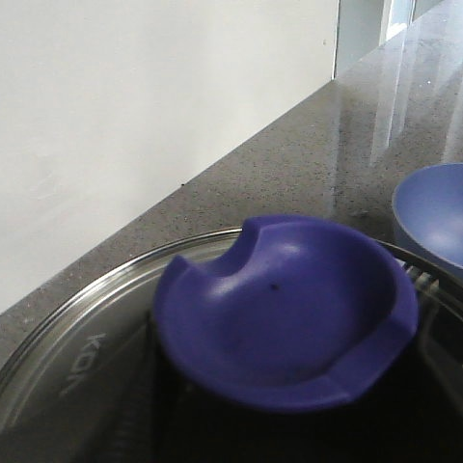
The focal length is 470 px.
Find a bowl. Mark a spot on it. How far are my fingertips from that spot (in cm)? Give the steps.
Where the fingertips would meet: pixel (283, 347), depth ≈ 11.6 cm
Bowl: pixel (289, 323), depth ≈ 11.3 cm
Ahead = object depth - fingertip depth = 11.3 - 11.6 = -0.3 cm
Right of the fingertips ≈ 0.2 cm
Down from the fingertips ≈ -0.7 cm
Straight-line distance = √(ahead² + right² + down²) = √((-0.3)² + 0.2² + (-0.7)²) = 0.8 cm
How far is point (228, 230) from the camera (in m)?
0.198
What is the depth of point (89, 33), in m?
0.351
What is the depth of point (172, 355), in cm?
9.8
